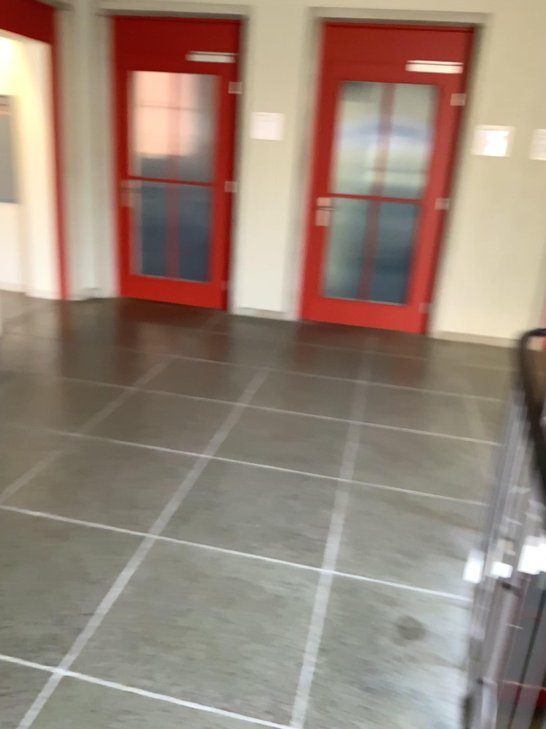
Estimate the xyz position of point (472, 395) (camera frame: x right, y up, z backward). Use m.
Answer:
(1.30, -0.22, -4.02)

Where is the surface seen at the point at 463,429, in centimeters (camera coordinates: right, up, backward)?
(109, -39, -352)

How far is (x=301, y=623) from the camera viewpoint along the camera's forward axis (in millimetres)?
1997

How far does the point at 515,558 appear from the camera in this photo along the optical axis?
157 centimetres

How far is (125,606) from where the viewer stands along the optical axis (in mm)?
2006

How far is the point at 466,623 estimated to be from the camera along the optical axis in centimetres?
205

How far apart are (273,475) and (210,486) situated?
12.4 inches

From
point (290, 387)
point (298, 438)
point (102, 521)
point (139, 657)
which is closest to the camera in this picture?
point (139, 657)

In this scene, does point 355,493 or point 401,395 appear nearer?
point 355,493

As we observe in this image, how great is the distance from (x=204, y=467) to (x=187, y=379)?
1.13 metres

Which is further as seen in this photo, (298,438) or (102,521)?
(298,438)

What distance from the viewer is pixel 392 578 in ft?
7.35

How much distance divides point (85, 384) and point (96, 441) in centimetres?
77

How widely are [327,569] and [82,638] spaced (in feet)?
2.88

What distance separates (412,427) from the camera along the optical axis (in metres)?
3.51

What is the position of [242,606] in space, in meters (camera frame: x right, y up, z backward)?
(-0.11, -0.82, -2.05)

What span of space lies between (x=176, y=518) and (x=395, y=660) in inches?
40.1

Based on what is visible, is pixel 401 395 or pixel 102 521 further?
pixel 401 395

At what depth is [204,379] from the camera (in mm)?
3953

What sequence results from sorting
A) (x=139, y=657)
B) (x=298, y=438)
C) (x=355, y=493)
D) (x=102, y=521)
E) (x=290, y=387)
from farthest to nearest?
(x=290, y=387)
(x=298, y=438)
(x=355, y=493)
(x=102, y=521)
(x=139, y=657)

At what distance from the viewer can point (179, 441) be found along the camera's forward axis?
3.13 m

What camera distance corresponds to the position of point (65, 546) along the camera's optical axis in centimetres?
227

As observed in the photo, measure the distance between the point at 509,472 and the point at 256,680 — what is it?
1.06 metres
